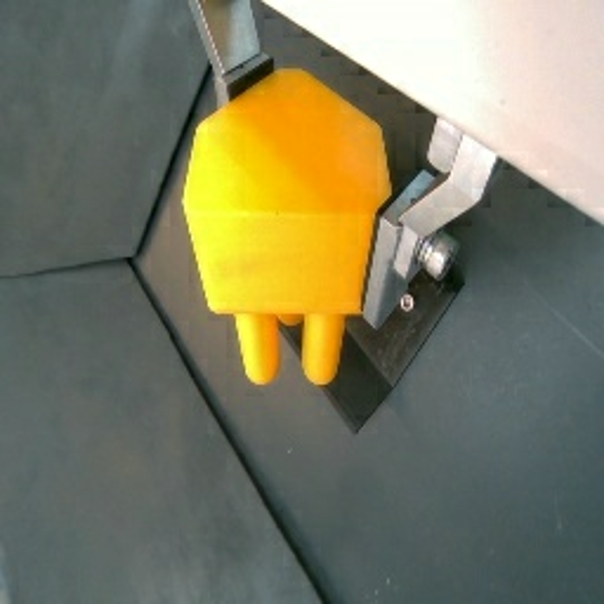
The camera is separated from point (83, 414) by 37.1 cm.
In the comparison between point (340, 454) and point (189, 123), the closer to the camera is point (340, 454).
Comparing point (17, 272) and point (532, 331), the smaller distance from the camera belongs to point (532, 331).
Checking point (298, 123) against point (232, 579), the one with less depth is point (298, 123).
From point (17, 272) to point (532, 331) it is 52.4 cm.
